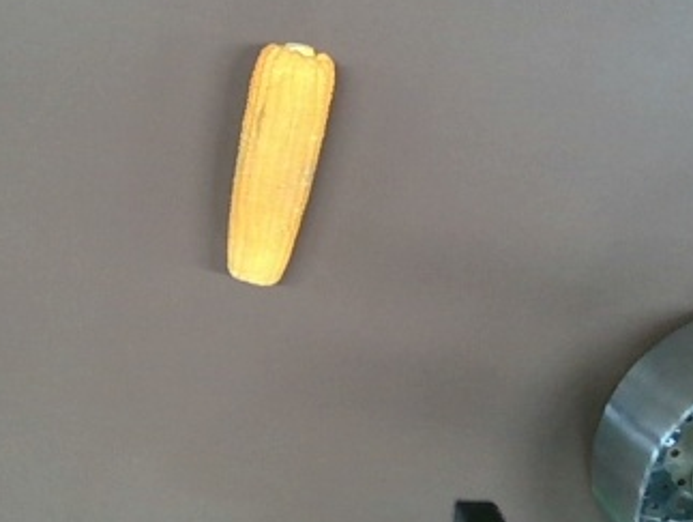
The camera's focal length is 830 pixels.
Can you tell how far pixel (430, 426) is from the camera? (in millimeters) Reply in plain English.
I'd say 626 mm.
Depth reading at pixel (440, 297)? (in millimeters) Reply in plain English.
It's about 596 mm away.
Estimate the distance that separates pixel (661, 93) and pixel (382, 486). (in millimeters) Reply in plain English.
I get 343 mm.
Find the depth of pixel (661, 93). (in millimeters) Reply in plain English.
The depth is 568 mm.
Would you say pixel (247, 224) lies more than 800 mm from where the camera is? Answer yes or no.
No.
